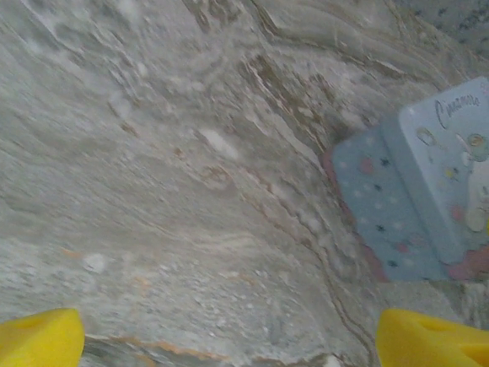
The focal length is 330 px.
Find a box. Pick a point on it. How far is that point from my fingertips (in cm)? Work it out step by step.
Where the fingertips would meet: at (228, 327), depth ≈ 9.3 cm
Box: at (410, 177), depth ≈ 22.7 cm
Ahead = object depth − fingertip depth = 22.7 − 9.3 = 13.4 cm
Right of the fingertips ≈ 12.7 cm
Down from the fingertips ≈ -5.3 cm
Straight-line distance = √(ahead² + right² + down²) = √(13.4² + 12.7² + (-5.3)²) = 19.2 cm
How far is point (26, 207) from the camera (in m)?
0.166
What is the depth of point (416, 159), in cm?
21.9
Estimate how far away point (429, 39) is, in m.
0.445
